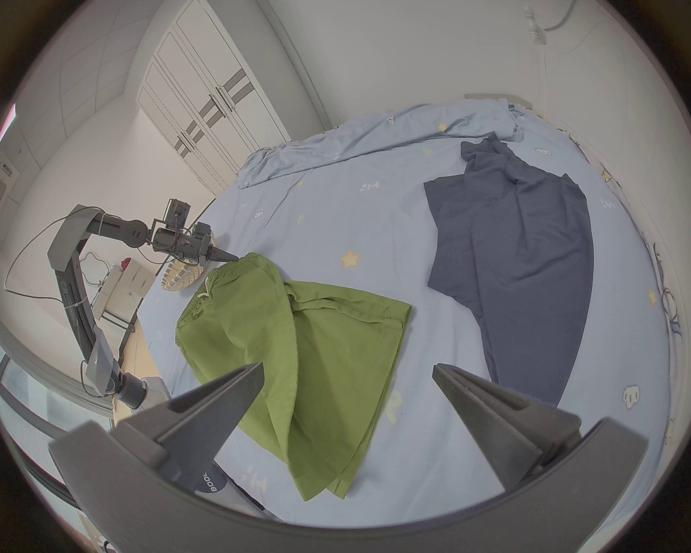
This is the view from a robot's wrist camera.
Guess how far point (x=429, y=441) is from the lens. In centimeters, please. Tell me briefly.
Point (x=429, y=441) appears at a camera distance of 15 centimeters.
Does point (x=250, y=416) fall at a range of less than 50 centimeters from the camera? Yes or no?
yes
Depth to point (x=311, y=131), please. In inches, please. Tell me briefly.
Measured from the camera, point (x=311, y=131) is 51 inches away.
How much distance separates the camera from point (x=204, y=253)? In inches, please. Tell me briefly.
The z-distance from the camera to point (x=204, y=253) is 14 inches.
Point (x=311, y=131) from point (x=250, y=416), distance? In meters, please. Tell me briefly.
The actual distance between point (x=311, y=131) and point (x=250, y=416) is close to 1.77 meters.
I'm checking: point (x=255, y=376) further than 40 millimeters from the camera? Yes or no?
yes
